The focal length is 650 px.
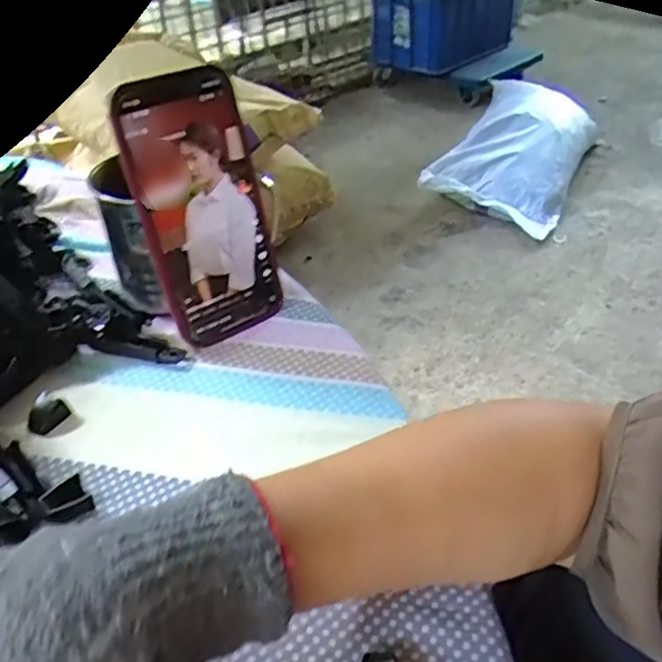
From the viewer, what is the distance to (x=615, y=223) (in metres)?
2.281

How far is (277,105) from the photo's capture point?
1.724m

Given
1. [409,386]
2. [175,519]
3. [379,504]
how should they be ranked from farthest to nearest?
[409,386] > [379,504] > [175,519]

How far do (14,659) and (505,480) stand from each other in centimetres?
18.7

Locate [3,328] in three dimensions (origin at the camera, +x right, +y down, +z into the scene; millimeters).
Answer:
(-196, -1, 388)

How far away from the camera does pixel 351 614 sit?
275 millimetres

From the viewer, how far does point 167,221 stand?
0.383 metres

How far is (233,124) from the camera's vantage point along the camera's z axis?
1.291 feet

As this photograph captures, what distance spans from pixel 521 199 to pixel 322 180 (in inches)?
27.61

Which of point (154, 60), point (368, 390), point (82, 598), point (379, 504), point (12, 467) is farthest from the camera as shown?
point (154, 60)

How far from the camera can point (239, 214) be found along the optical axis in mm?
412

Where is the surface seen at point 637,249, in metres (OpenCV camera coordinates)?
(0.913, -0.243, 1.930)

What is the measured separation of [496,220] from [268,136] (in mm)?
816

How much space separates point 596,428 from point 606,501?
1.30 inches

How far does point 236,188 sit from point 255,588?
0.873 feet

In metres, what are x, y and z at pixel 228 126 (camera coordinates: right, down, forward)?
(-0.062, -0.124, 0.393)

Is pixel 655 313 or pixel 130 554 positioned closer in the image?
pixel 130 554

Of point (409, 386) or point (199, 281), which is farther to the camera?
point (409, 386)

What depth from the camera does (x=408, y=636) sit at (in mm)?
267

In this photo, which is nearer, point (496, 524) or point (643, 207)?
point (496, 524)

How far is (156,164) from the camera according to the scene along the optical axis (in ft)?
1.219

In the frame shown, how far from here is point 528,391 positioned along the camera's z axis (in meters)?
1.559

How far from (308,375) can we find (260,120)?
150.3cm
